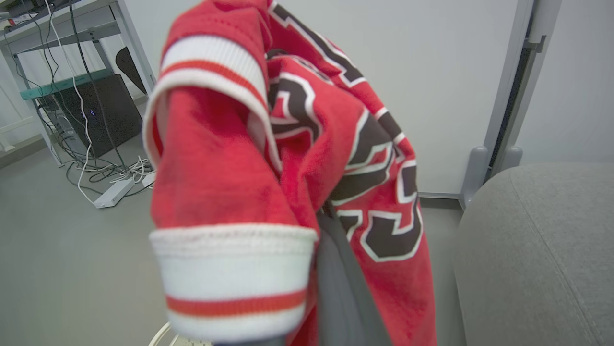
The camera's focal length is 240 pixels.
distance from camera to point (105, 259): 0.784 metres
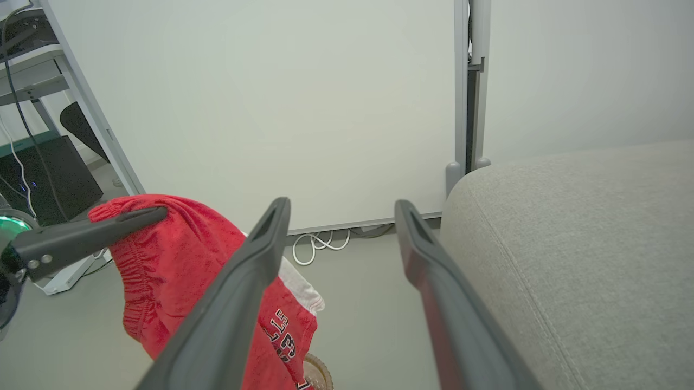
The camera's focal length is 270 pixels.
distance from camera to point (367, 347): 0.572 metres
